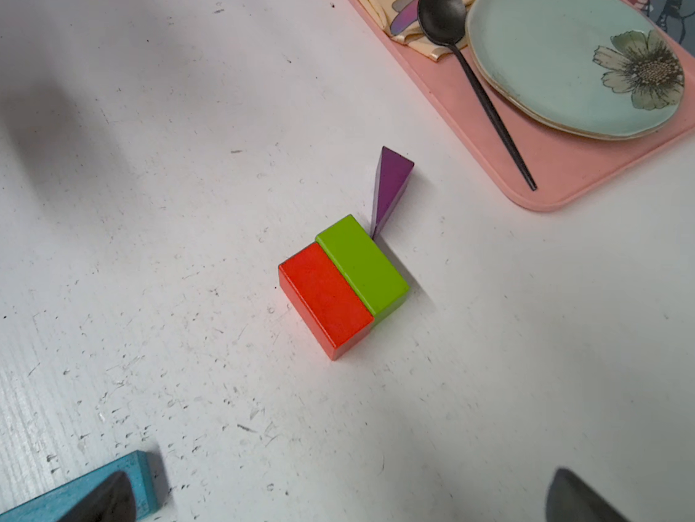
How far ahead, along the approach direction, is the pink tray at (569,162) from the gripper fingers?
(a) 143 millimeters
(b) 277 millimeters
b
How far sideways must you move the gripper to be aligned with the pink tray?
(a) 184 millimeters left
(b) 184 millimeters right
b
